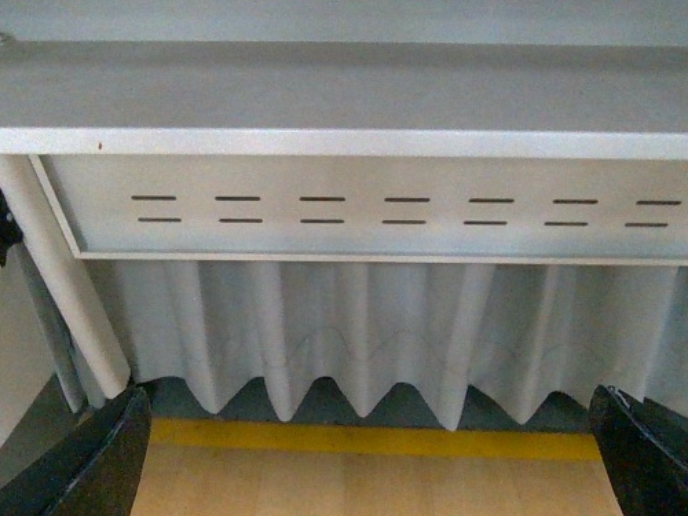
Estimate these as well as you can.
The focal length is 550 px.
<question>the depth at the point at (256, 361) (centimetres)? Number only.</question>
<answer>77.9</answer>
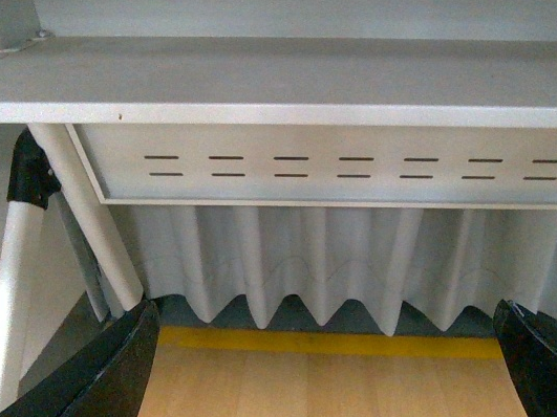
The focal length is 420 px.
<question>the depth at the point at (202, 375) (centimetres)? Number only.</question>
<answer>72.0</answer>
